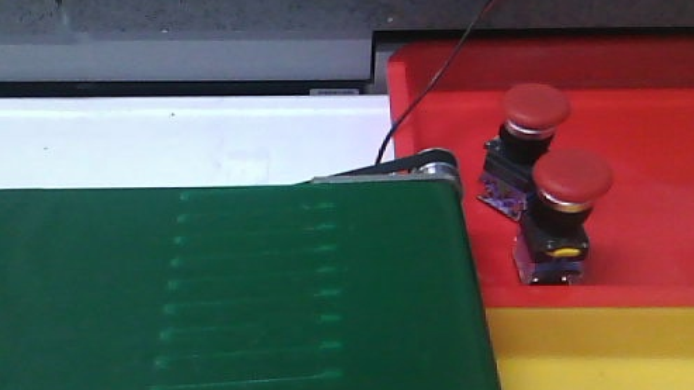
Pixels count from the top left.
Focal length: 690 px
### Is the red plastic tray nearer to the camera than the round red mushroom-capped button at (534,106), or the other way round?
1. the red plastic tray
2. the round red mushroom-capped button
2.

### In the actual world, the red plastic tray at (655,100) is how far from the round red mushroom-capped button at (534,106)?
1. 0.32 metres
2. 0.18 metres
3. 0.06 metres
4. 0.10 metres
2.

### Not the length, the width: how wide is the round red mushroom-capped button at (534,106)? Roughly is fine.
0.04 metres.

